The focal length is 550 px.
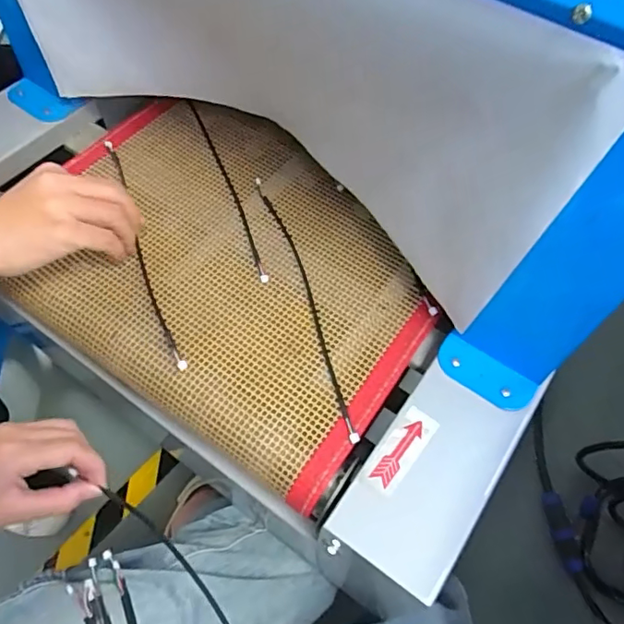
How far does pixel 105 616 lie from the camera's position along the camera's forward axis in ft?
1.40

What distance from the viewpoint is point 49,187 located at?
0.41 metres

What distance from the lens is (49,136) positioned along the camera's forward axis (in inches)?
22.50

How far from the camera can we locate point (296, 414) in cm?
42.8

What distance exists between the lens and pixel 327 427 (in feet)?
1.39

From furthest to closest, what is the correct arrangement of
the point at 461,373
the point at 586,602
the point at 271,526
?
the point at 586,602 → the point at 271,526 → the point at 461,373

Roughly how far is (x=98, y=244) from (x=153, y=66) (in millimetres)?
187

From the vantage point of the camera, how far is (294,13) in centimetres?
35.7

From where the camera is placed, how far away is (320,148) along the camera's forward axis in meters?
0.48

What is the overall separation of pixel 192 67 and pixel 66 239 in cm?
19.4

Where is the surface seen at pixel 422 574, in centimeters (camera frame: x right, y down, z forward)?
(7.3, 17.3, 36.0)

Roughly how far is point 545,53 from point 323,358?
0.27 m

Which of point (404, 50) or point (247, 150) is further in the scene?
point (247, 150)

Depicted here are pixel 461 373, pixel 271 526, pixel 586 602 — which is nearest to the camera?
pixel 461 373

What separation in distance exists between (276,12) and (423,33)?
4.68 inches

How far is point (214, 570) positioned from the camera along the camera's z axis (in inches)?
18.86

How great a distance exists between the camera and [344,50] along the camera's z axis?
36.0 cm

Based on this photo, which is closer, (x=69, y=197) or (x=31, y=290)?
(x=69, y=197)

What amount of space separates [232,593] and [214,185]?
37.5 cm

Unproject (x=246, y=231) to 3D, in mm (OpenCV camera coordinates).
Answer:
(-62, -77, 523)

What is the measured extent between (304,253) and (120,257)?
16.3 cm

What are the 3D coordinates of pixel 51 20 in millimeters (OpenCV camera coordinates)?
(-244, -273, 510)

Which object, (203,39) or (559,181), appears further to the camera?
(203,39)
